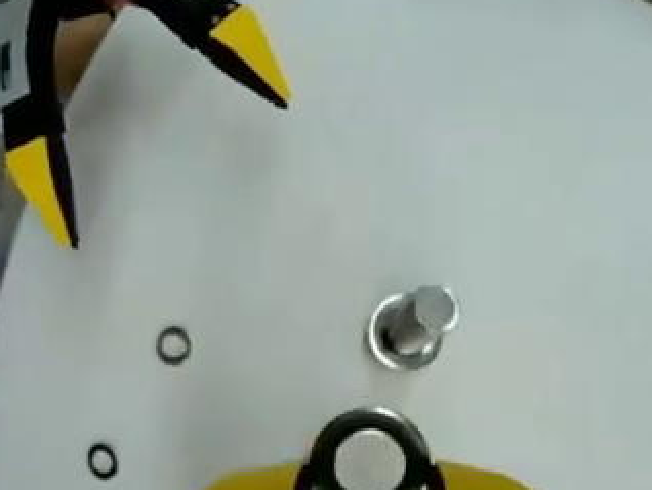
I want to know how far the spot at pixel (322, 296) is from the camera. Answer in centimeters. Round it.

22 cm

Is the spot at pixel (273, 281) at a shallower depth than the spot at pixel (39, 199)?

no

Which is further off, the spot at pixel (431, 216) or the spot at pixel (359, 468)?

the spot at pixel (431, 216)

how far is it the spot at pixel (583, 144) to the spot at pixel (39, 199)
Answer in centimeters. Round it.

32 cm

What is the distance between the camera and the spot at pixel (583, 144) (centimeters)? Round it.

26 cm

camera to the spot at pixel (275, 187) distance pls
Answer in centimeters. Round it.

24 cm

